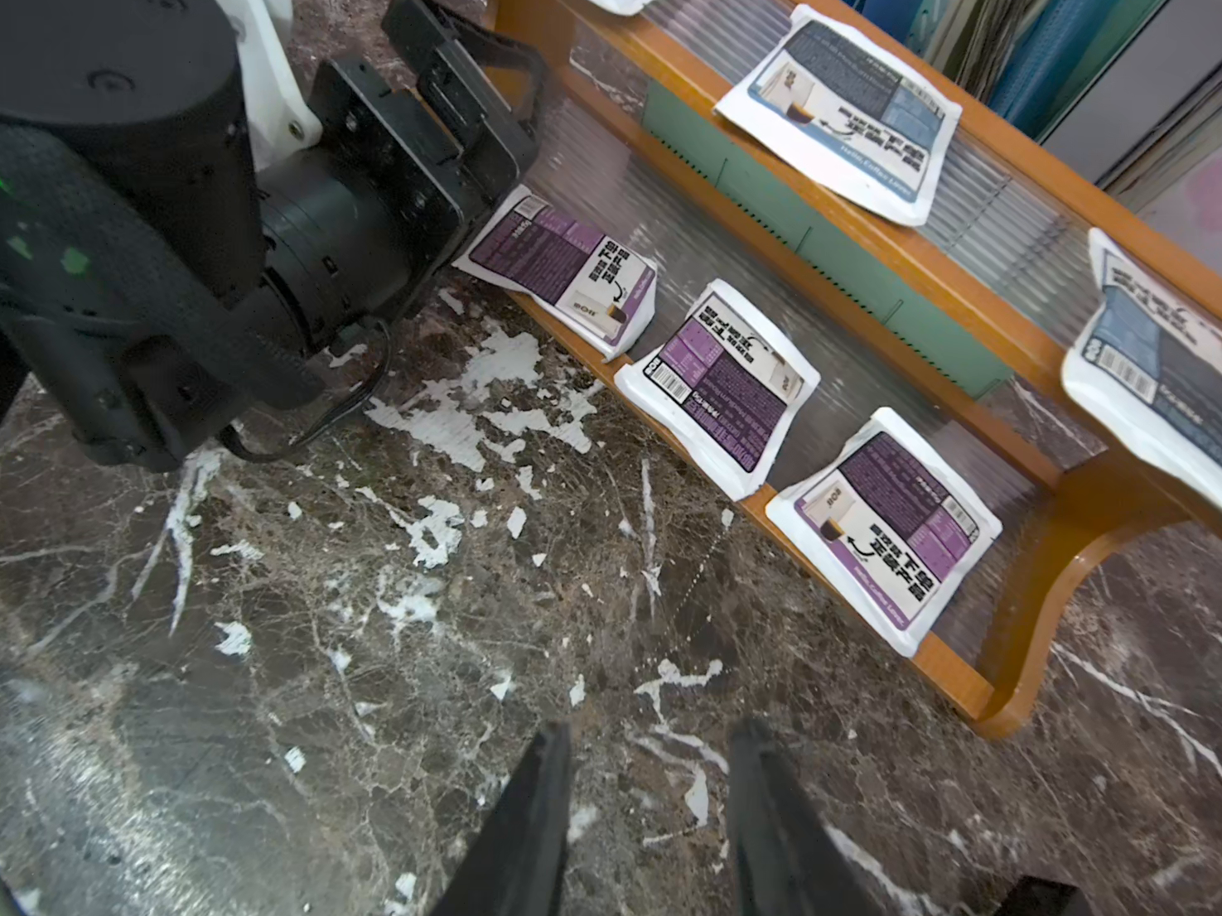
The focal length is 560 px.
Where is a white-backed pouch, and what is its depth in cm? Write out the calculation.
Position in the image: (728, 379)
Opposite edges: (674, 334), (782, 440)
Span in pixels = √((782 - 674)² + (440 - 334)²) = 151 px
True span ≈ 8.4 cm
Distance = focal length · true span / span in pixels = 560 · 8.4 / 151 = 31.2 cm
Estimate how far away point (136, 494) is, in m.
0.253
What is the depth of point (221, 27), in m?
0.113
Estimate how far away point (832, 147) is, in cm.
22.8
